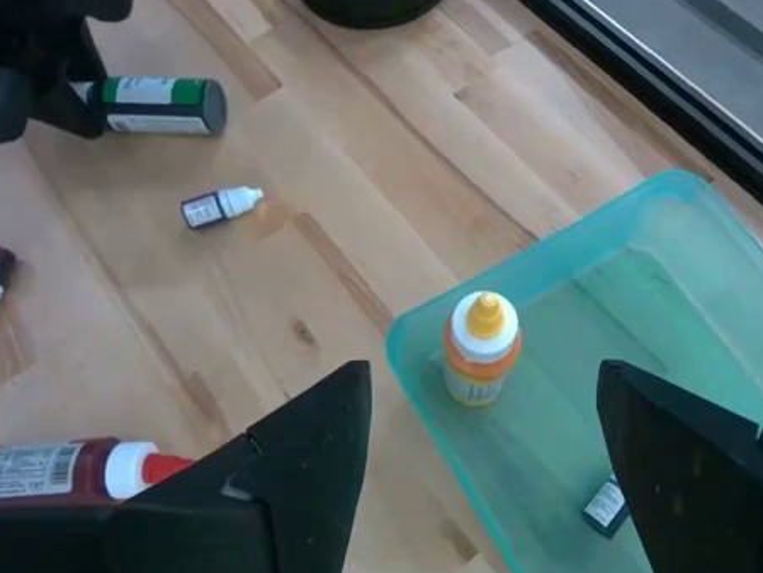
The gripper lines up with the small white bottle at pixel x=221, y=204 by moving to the left.
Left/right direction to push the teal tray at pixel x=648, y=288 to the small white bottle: left.
